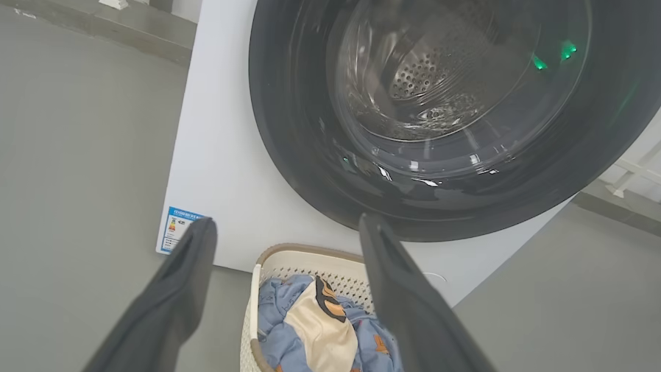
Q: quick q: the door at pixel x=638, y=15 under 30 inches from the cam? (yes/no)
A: Yes.
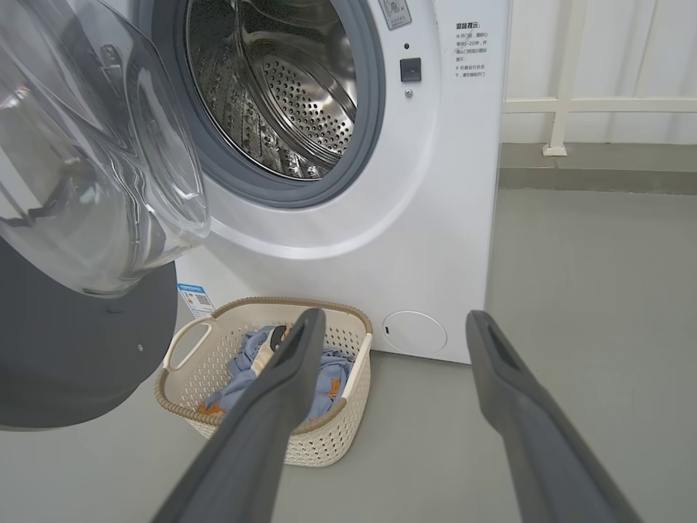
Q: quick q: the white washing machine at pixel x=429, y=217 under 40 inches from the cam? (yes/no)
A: Yes.
